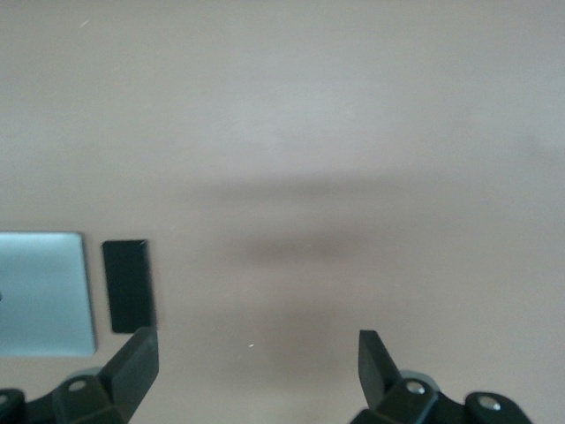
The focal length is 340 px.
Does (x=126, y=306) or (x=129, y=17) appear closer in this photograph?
(x=129, y=17)

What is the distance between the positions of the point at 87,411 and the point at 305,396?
559 mm

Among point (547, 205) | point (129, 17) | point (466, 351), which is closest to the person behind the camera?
point (129, 17)

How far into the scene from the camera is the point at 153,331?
0.485ft

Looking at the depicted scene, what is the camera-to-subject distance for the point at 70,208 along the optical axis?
0.534 meters

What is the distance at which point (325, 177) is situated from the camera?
1.697 ft

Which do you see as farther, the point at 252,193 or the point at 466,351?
the point at 466,351

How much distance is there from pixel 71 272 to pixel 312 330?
400 millimetres

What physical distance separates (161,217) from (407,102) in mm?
409

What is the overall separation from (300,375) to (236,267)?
0.219 m

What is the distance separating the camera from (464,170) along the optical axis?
0.511 m

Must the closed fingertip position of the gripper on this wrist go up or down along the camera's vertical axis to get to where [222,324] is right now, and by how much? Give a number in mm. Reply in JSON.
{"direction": "down", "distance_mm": 124}

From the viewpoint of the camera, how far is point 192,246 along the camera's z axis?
0.541 metres

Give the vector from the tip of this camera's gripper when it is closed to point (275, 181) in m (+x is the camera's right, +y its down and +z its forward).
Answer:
(-0.003, -0.108, 0.356)

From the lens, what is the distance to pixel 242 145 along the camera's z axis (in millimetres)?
511

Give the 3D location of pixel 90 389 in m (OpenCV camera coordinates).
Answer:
(-0.061, 0.055, 0.106)

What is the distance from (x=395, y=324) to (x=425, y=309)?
53 mm

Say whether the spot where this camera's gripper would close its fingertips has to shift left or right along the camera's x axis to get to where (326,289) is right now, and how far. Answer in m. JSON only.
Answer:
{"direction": "right", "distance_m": 0.077}

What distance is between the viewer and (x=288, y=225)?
1.744 ft

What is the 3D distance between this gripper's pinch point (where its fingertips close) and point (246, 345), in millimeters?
440

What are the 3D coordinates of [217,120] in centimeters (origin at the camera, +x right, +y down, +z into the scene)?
(-10.0, -13.8, 50.6)

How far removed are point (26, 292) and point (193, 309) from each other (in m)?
0.274

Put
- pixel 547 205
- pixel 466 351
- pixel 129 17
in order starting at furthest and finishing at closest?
pixel 466 351, pixel 547 205, pixel 129 17

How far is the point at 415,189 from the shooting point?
518 mm

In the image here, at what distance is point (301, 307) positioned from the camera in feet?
1.822

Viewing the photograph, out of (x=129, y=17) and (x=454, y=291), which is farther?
(x=454, y=291)

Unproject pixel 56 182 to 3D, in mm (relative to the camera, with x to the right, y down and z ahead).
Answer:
(-356, -48, 527)
